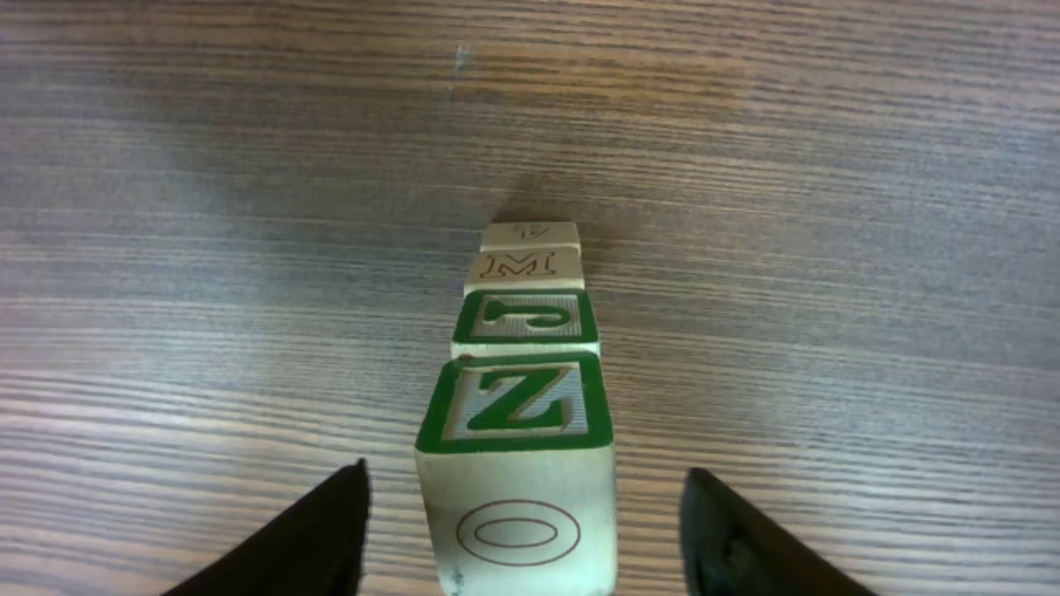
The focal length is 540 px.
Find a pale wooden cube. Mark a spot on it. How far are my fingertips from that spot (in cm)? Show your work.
Where the fingertips would meet: at (523, 494), depth ≈ 9.5 cm
Pale wooden cube: at (514, 441), depth ≈ 8.0 cm
Forward = object depth - fingertip depth = 8.0 - 9.5 = -1.5 cm
Right of the fingertips ≈ -0.1 cm
Down from the fingertips ≈ -1.3 cm
Total distance = √(forward² + right² + down²) = √((-1.5)² + (-0.1)² + (-1.3)²) = 2.0 cm
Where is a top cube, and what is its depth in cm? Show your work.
Location: (527, 234)
Edge pixels: (482, 236), (577, 236)
Apparent size = 577 - 482 = 95 px
Real size ≈ 3.0 cm
Distance from the camera = focal length · real size / apparent size = 540 · 3.0 / 95 = 17.1 cm
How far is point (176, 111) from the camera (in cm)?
17.8
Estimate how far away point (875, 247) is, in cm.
18.6
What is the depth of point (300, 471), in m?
0.231
